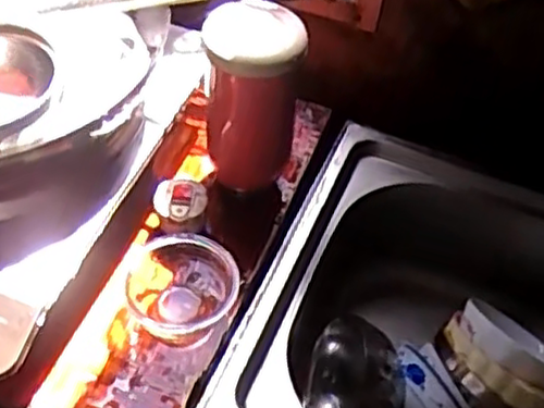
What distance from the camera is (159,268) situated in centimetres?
66.8

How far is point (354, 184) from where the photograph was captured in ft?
2.679

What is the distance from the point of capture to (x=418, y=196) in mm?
814

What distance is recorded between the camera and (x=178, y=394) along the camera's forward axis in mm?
609

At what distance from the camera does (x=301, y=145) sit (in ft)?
2.591

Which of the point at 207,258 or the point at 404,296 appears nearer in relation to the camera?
the point at 207,258

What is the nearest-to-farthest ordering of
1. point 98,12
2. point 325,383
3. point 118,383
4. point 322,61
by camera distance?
point 118,383, point 98,12, point 325,383, point 322,61

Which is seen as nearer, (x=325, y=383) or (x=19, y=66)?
(x=19, y=66)

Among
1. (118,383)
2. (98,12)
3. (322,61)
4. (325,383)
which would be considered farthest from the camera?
(322,61)

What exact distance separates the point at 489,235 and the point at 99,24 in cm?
44.3

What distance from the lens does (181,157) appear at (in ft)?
2.556

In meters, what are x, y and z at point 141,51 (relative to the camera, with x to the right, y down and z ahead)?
(-0.116, -0.136, 0.687)

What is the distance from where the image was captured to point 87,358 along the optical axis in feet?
2.027

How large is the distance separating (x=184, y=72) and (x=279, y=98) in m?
0.102

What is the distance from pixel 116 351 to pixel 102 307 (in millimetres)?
46

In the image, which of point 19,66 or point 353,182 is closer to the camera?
point 19,66

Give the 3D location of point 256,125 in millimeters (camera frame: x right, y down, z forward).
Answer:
(-14, -71, 702)

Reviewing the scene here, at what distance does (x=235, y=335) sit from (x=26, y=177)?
0.214 meters

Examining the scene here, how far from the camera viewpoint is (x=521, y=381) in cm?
69.7

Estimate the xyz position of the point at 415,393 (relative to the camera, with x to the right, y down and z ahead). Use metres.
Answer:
(0.131, 0.173, 0.717)

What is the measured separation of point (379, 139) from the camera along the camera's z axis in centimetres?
82.9

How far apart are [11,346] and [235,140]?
11.21 inches

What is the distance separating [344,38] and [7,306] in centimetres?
46.3
